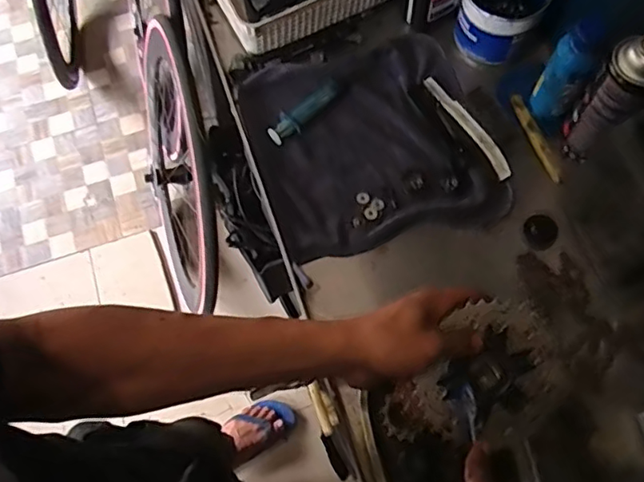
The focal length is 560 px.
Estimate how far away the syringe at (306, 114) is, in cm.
69.8
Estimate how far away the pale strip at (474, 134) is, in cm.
69.9
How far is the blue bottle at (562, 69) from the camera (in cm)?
62.8
